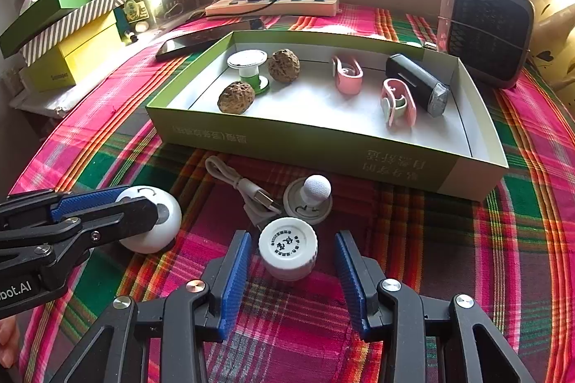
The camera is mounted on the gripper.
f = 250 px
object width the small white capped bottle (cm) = 3
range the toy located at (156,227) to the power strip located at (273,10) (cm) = 42
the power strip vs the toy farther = power strip
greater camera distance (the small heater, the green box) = small heater
